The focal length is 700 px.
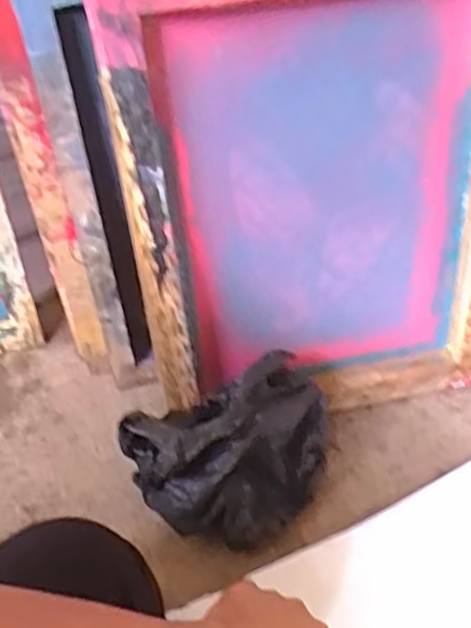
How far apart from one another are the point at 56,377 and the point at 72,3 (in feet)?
1.424

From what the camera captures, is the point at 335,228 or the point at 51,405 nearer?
the point at 335,228

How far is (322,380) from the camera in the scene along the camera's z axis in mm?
773

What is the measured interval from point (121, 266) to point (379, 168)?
265 mm

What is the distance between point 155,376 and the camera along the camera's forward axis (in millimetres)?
820

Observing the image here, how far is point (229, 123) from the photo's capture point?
1.966ft

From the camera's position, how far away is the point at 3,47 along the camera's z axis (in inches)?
22.73

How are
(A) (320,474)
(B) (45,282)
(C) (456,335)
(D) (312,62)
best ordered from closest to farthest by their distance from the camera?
(D) (312,62) → (A) (320,474) → (C) (456,335) → (B) (45,282)

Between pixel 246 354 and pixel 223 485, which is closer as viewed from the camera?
pixel 223 485

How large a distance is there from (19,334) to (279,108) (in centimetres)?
44.6

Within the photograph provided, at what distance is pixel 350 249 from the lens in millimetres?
709

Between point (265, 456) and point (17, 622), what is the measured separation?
0.323 m

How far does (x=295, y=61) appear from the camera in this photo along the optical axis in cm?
57.1

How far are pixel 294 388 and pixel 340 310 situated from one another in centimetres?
10.5

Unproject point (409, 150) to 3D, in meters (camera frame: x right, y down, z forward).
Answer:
(0.162, -0.150, 0.661)

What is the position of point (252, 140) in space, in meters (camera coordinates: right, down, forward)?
(0.015, -0.148, 0.615)

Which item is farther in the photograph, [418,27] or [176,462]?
[176,462]

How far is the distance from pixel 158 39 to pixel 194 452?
1.140ft

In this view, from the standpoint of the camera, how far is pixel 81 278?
0.755 m

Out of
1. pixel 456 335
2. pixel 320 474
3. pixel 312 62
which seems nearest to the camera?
pixel 312 62

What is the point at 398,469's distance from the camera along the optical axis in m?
0.730

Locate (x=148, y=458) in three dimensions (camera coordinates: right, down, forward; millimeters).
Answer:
(-83, 138, 653)

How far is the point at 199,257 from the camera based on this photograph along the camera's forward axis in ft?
2.225
